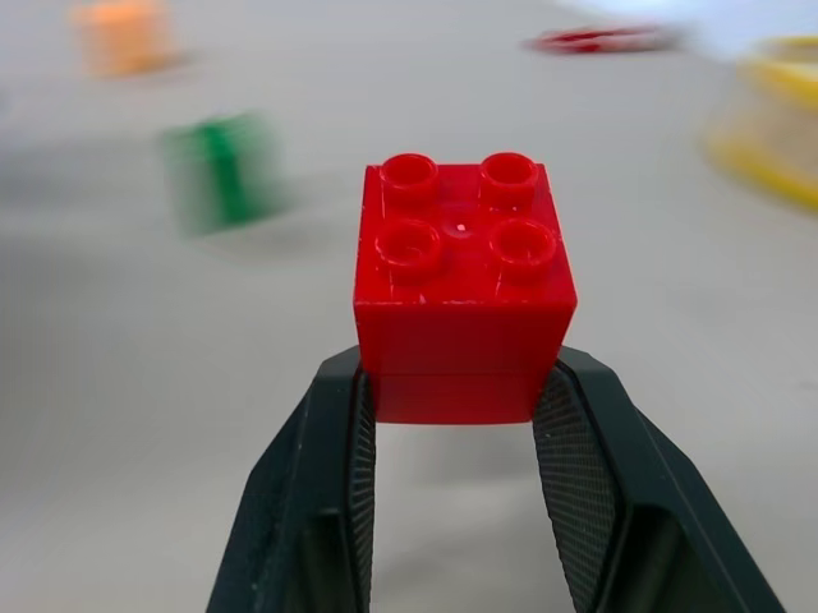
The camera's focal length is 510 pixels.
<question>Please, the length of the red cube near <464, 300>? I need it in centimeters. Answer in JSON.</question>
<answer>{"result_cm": 4.6}</answer>
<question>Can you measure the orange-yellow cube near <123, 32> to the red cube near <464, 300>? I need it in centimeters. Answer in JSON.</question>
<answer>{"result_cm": 40.7}</answer>
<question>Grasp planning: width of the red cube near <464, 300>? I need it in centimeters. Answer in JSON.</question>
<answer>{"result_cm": 3.2}</answer>
